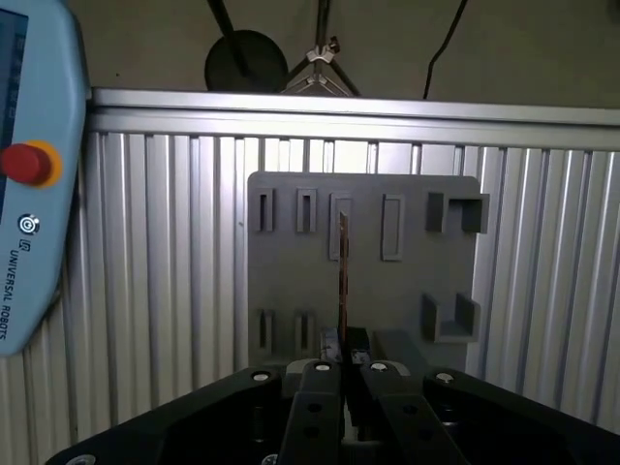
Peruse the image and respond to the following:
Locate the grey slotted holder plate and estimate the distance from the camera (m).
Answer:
[406, 291], 0.350 m

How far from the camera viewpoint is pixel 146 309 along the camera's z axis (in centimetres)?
35.2

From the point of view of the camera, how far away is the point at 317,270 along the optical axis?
1.132 ft

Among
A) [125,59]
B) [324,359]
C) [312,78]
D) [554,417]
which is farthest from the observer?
[125,59]

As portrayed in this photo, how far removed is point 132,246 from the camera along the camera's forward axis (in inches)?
13.60

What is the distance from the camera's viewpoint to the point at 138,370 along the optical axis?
1.181 feet

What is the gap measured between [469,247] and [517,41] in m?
1.12

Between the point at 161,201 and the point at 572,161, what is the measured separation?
37.3 centimetres

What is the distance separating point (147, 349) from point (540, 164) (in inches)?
15.76

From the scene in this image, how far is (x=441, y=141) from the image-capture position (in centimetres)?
34.1

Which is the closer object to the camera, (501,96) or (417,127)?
(417,127)

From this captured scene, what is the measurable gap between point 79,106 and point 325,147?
0.20 m

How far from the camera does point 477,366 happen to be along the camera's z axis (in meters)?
0.37

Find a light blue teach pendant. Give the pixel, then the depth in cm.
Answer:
[30,194], 29.8 cm

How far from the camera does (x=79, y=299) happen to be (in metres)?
0.35

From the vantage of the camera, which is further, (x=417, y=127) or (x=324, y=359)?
(x=417, y=127)

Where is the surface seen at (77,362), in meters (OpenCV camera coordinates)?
(-0.221, 0.119, 0.358)

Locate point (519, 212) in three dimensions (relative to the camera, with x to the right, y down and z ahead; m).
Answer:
(0.193, -0.022, 0.351)

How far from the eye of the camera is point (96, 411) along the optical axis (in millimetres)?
365
